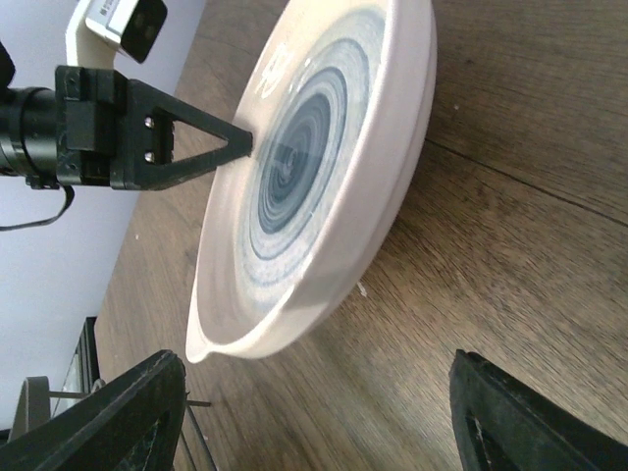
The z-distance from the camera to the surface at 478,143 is 15.6 cm.
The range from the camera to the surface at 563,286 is 12.5 cm.
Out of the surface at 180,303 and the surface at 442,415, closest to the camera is the surface at 442,415.
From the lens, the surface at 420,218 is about 17.2 cm away.
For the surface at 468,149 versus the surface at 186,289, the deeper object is the surface at 186,289.
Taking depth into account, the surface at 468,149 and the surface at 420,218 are 3.5 cm apart.
